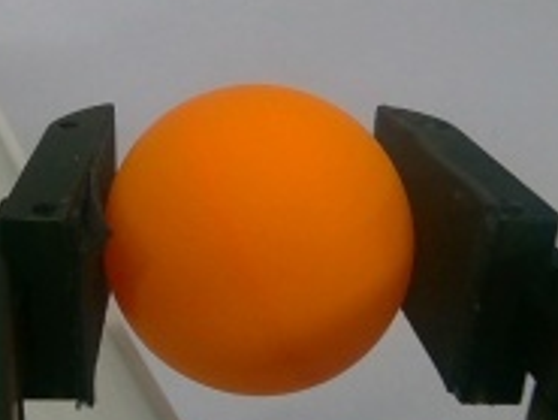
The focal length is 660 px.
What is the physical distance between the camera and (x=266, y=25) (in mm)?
298

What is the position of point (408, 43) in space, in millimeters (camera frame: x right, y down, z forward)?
(59, -77, 309)

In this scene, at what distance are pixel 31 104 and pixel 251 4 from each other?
4.45 inches

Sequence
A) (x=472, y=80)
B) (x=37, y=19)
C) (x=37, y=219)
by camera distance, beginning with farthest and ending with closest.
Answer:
(x=472, y=80) → (x=37, y=19) → (x=37, y=219)

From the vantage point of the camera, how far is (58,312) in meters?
0.076

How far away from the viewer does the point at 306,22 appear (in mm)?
304

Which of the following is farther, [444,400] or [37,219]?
[444,400]

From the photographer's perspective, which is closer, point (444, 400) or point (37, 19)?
point (444, 400)

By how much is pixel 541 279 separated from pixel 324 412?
0.520 feet

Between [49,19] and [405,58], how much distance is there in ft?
0.533

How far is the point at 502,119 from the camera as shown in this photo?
29.9 centimetres

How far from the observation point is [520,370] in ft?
0.277

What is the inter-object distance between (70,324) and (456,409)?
187 mm

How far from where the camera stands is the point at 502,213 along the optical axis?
7.7 centimetres

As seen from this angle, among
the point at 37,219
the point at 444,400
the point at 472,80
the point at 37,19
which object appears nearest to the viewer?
the point at 37,219

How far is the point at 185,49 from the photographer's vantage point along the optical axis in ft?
0.932

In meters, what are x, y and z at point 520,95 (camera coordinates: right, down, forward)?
(0.106, -0.052, 0.307)

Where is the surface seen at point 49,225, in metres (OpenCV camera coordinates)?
(-0.026, 0.002, 0.072)

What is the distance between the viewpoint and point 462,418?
23.6 centimetres

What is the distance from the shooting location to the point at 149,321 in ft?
0.275

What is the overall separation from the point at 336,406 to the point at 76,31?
0.186 m

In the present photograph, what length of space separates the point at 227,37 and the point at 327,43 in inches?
1.79
